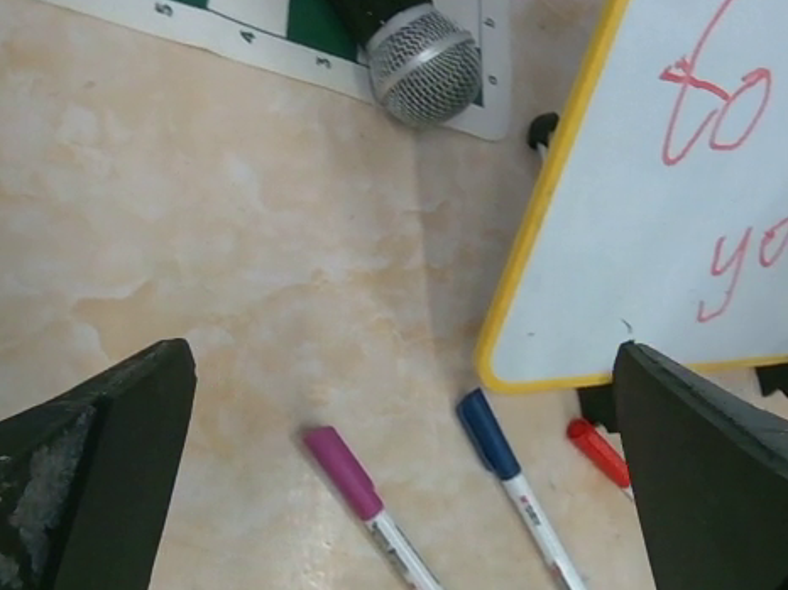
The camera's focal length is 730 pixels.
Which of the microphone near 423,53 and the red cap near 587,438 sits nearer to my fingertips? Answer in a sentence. Measured against the microphone near 423,53 and the red cap near 587,438, the gripper tips sit closer to the microphone.
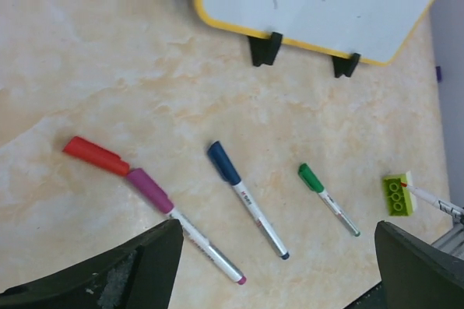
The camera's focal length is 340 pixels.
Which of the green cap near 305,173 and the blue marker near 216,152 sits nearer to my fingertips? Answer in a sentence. Measured against the green cap near 305,173 and the blue marker near 216,152, the gripper tips sit closer to the blue marker.
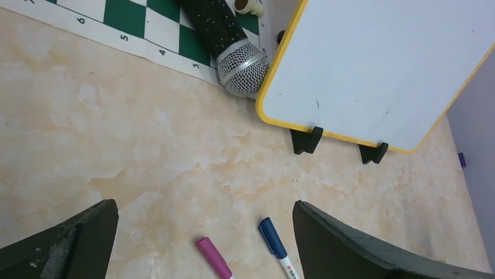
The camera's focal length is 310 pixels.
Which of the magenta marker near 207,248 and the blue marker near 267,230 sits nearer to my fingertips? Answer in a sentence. Measured against the magenta marker near 207,248 and the blue marker near 267,230, the gripper tips sit closer to the magenta marker.
